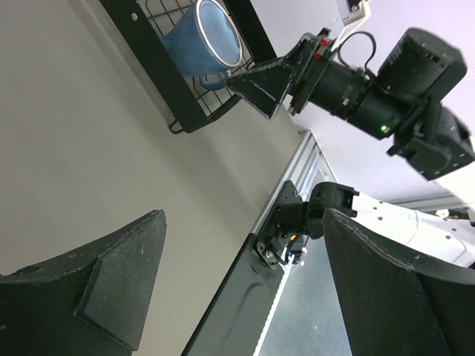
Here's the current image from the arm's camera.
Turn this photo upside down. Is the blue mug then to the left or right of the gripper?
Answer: right
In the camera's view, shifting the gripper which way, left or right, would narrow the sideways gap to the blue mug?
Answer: left
